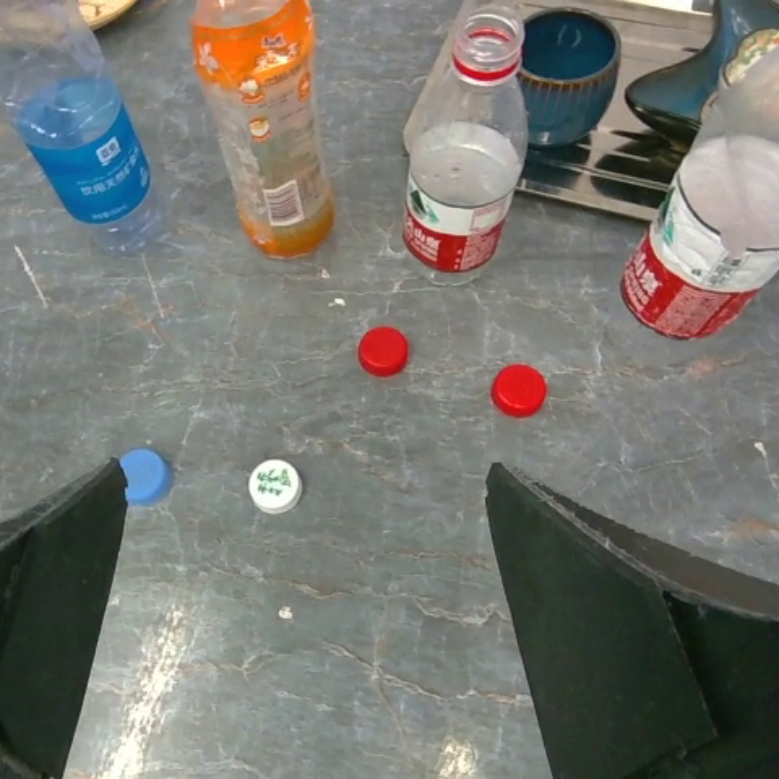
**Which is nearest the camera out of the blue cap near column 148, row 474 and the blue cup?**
the blue cap

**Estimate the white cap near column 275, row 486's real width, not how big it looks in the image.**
3.1 centimeters

